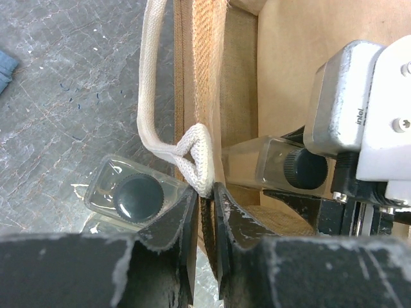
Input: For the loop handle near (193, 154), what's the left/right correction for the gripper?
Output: Left: 0.6 centimeters.
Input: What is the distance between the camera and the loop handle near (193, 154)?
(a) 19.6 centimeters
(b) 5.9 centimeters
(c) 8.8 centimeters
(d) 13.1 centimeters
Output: (d)
